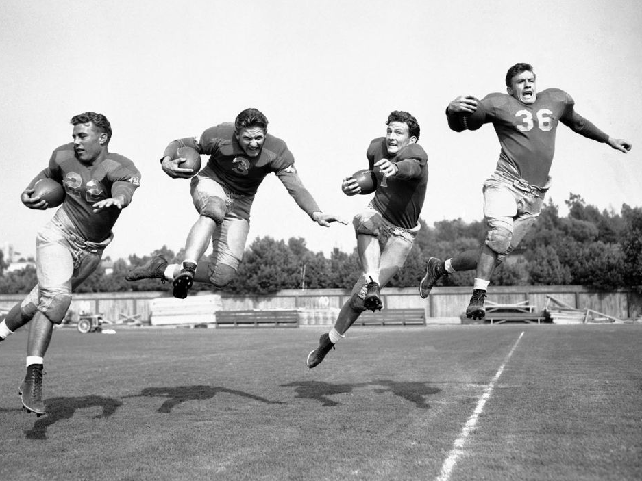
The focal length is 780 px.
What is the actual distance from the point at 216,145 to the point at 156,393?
4.12 meters

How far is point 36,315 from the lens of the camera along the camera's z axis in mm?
6832

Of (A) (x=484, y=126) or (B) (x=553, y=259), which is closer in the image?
(A) (x=484, y=126)

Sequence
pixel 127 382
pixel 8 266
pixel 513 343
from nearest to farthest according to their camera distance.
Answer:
pixel 127 382 → pixel 8 266 → pixel 513 343

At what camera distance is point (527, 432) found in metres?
7.09

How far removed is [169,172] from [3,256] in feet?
24.4

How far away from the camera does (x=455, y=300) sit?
911 inches

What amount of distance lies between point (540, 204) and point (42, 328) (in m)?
4.40

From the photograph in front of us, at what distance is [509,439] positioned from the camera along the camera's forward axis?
6807 mm

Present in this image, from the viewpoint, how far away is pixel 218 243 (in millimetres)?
7544

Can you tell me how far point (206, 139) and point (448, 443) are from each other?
344 cm

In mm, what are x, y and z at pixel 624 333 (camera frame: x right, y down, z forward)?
(7949, 2440, 20650)

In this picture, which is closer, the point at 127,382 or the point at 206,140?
the point at 206,140

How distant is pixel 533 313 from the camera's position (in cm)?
2964

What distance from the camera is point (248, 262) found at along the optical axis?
14.5m

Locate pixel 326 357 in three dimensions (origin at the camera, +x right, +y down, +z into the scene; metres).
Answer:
(0.11, 2.30, 15.37)

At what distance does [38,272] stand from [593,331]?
1858 cm

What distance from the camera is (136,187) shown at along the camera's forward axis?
22.3ft

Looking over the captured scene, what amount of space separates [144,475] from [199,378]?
5.73m

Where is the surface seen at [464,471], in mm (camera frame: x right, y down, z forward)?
(1073, 1722, 5861)

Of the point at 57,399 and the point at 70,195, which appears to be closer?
the point at 70,195

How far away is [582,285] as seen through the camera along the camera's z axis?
689 inches

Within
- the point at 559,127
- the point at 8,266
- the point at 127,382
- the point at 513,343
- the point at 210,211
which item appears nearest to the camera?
the point at 210,211
